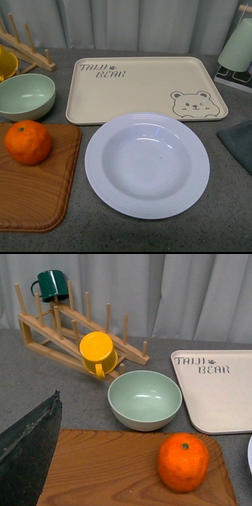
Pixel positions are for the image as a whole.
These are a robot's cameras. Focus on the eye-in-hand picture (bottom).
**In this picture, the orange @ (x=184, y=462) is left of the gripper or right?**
Right

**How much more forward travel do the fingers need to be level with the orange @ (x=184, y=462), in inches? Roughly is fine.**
5 inches

